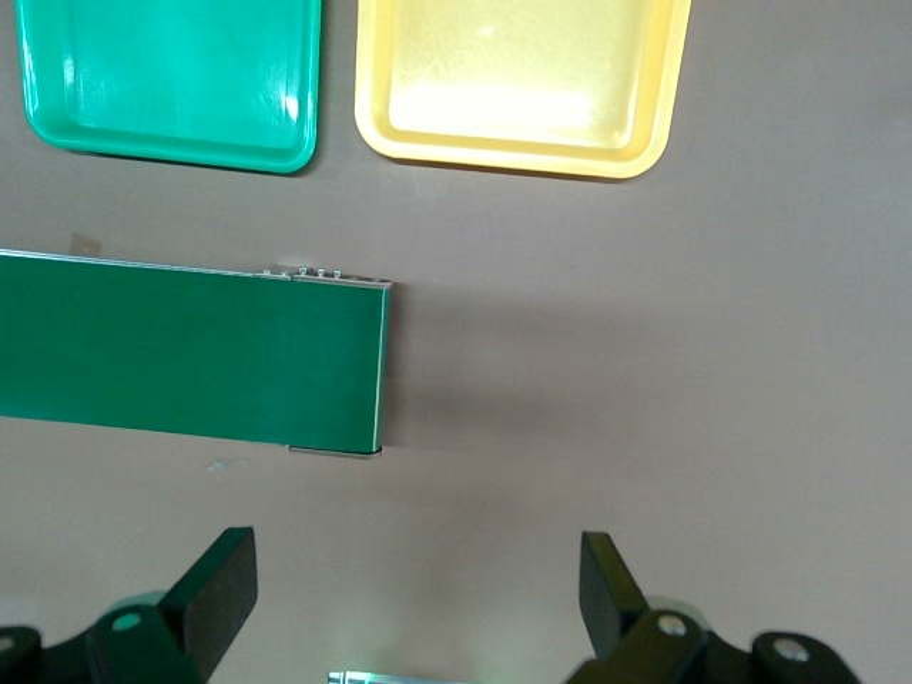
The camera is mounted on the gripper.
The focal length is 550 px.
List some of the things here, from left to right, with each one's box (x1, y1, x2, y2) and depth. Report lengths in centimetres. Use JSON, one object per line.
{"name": "green plastic tray", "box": [0, 249, 390, 456], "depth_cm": 47.6}
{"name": "green plastic tray", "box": [16, 0, 321, 172], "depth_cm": 48.3}
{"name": "yellow plastic tray", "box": [355, 0, 690, 178], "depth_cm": 47.5}

